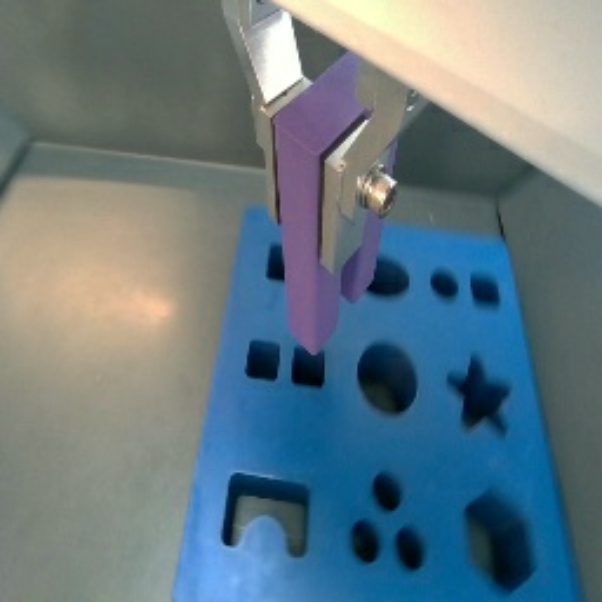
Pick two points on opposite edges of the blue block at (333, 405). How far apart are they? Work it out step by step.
Physical size ~ 22.8 cm
Edge pixels: (210, 405), (537, 405)
Size in the image = 537 - 210 = 327 px
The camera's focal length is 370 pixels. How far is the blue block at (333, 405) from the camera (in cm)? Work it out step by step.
Depth = focal length * physical size / size in the image = 370 * 22.8 / 327 = 25.8 cm
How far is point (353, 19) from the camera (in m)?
0.079
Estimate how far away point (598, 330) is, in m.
0.277
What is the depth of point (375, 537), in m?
0.223
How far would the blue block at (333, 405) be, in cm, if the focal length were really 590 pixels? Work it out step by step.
Depth = focal length * physical size / size in the image = 590 * 22.8 / 327 = 41.1 cm
